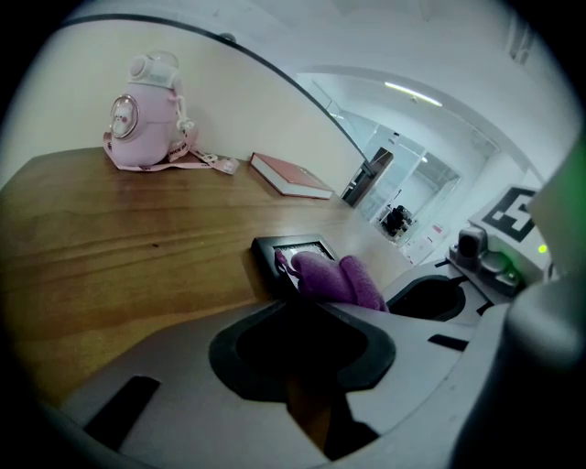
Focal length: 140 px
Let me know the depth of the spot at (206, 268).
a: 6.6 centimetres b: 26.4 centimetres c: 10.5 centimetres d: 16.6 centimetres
c
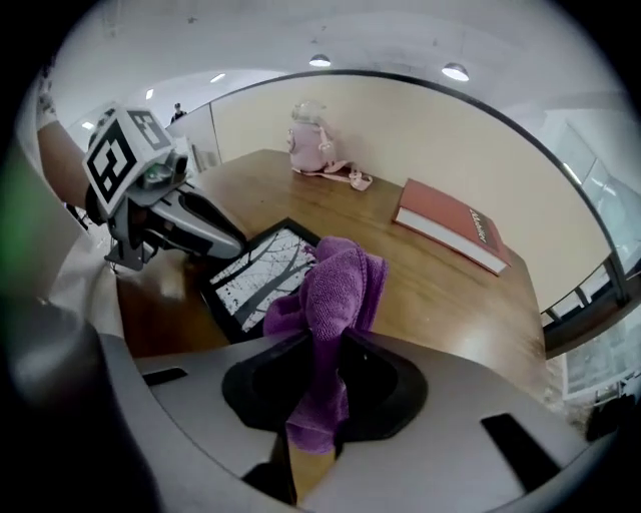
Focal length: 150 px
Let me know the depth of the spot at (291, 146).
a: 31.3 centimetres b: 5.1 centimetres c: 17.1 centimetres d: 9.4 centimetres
a
